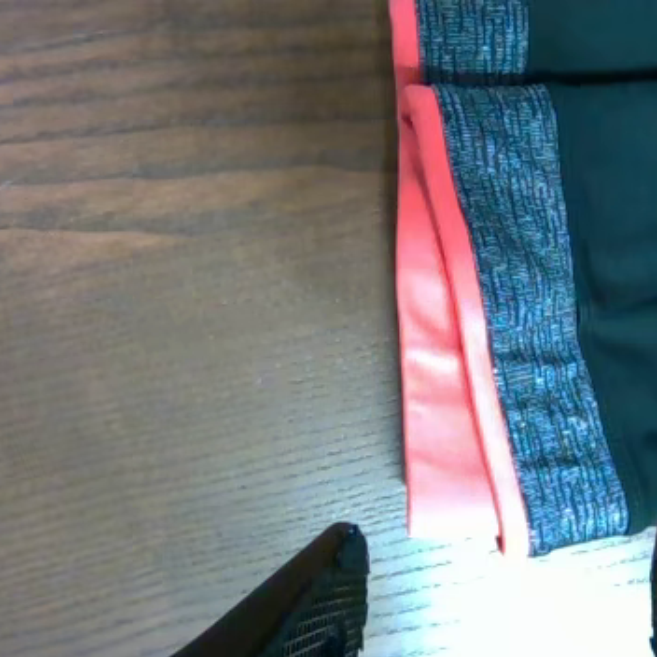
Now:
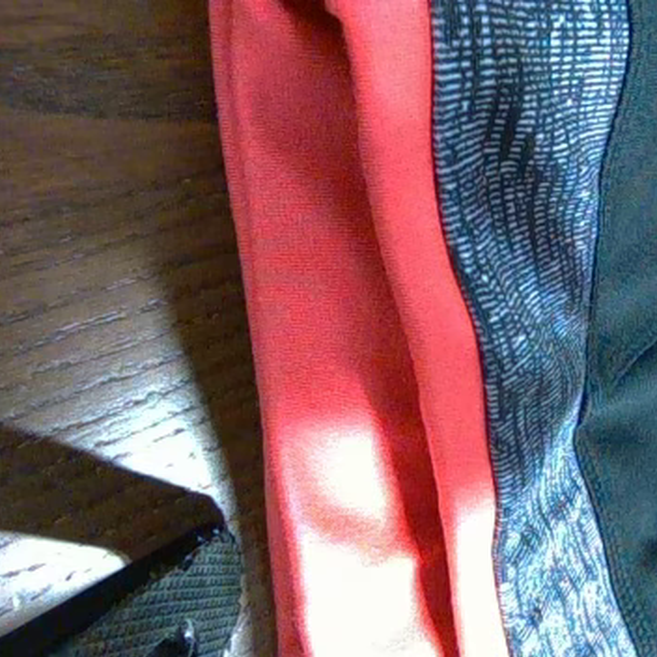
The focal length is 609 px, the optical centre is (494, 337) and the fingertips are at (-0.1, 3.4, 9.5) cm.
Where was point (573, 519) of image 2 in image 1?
[568, 375]
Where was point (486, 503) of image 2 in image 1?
[480, 316]
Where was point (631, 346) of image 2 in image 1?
[628, 291]
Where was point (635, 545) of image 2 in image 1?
[638, 426]
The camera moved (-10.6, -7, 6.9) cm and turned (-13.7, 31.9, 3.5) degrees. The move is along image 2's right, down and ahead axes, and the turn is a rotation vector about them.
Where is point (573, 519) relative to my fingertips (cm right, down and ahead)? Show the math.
Match in image 1: (568, 375)
Lens distortion: small
Without the rotation = (568, 375) rotated by (13.7, -31.9, -3.5) degrees = (205, 227)
Shift in x = 205 − 573 = -368 px
Pixels from centre = 205 − 494 = -289 px
Depth = (focal length × move right − pixels from centre × move ahead) / shift = (609 × (-10.6) − (-289) × 6.9) / (-368) = (-6455.4 − (-1994.1)) / (-368) = -4461.3 / (-368) = 12.1 cm
Right of the camera = (x − centre x) × depth / focal length = (573 − 494) × 12.1 / 609 = 1.6 cm
Down from the camera = (y − centre y) × depth / focal length = (519 − 337) × 12.1 / 609 = 3.6 cm
Offset = (right, down, depth) − fingertips = (1.6, 3.6, 12.1) − (-0.1, 3.4, 9.5) = (1.7, 0.2, 2.6) cm
Between the fingers? no
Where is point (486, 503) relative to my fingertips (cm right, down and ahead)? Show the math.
Match in image 1: (480, 316)
Lens distortion: small
Without the rotation = (480, 316) rotated by (13.7, -31.9, -3.5) degrees = (77, 156)
Shift in x = 77 − 486 = -409 px
Pixels from centre = 77 − 494 = -417 px
Depth = (focal length × move right − pixels from centre × move ahead) / shift = (609 × (-10.6) − (-417) × 6.9) / (-409) = (-6455.4 − (-2877.3)) / (-409) = -3578.1 / (-409) = 8.7 cm
Right of the camera = (x − centre x) × depth / focal length = (486 − 494) × 8.7 / 609 = -0.1 cm
Down from the camera = (y − centre y) × depth / focal length = (503 − 337) × 8.7 / 609 = 2.4 cm
Offset = (right, down, depth) − fingertips = (-0.1, 2.4, 8.7) − (-0.1, 3.4, 9.5) = (0.0, -1.0, -0.8) cm
Between the fingers? maybe
